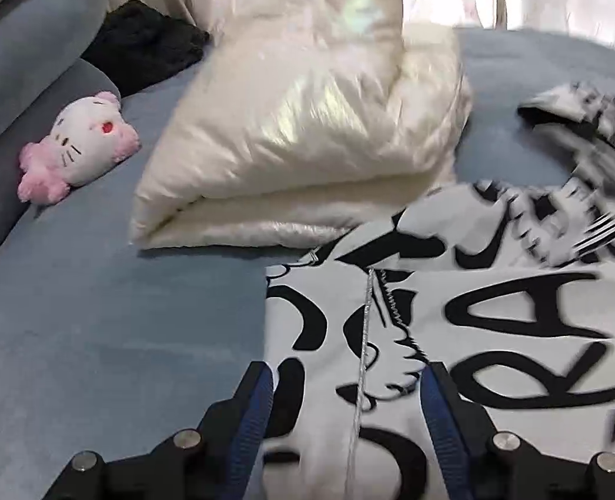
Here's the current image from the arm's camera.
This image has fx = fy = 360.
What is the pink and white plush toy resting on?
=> The blue-grey padded surface.
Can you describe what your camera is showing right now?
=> A black-and-white lettered garment and a folded shiny cream puffy item lie on a blue-grey padded surface, with a pink and white plush toy off to the left and my gripper fingers at the bottom.
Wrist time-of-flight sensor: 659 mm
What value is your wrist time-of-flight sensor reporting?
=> My wrist time-of-flight sensor reads 659 mm.
Tell me how far into the scene the point located at (144,41) sits, measured from the camera. Give it in mm. Digits only.
=> 918
